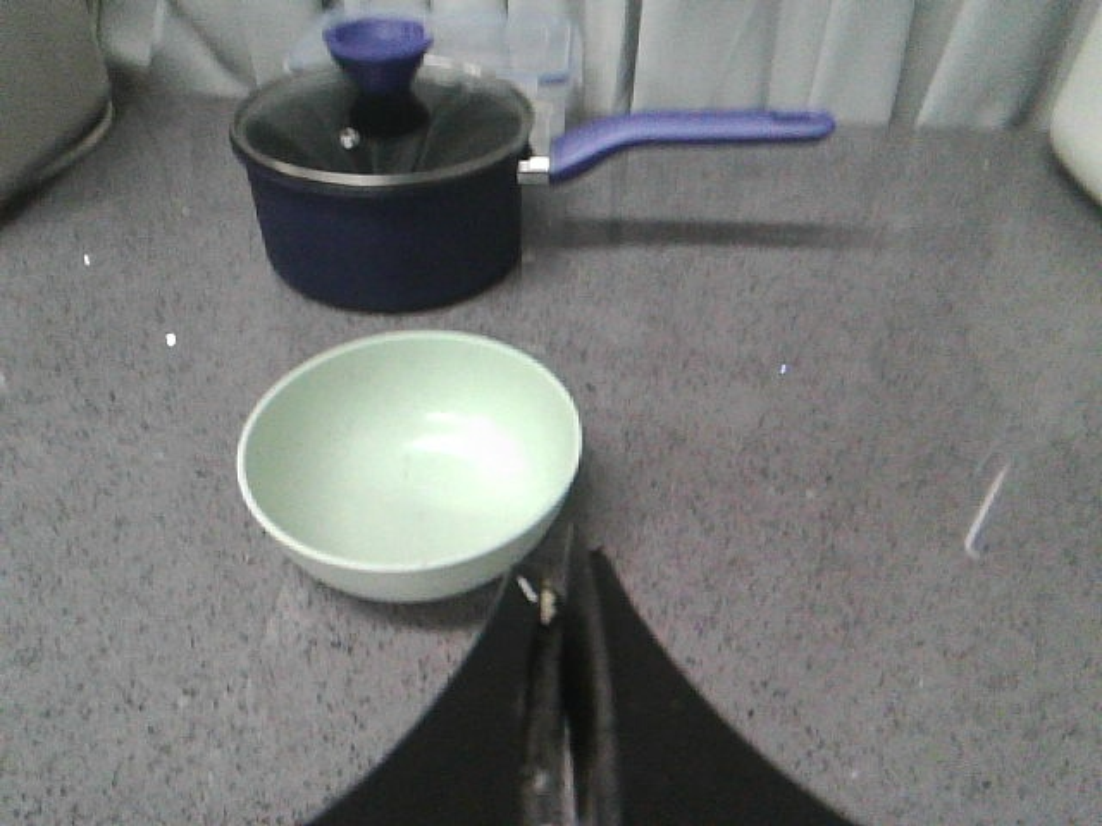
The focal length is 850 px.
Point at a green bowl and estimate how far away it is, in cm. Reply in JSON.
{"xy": [407, 463], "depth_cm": 39.7}
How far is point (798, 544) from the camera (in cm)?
37.2
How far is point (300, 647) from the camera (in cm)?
33.0
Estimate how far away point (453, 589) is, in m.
0.31
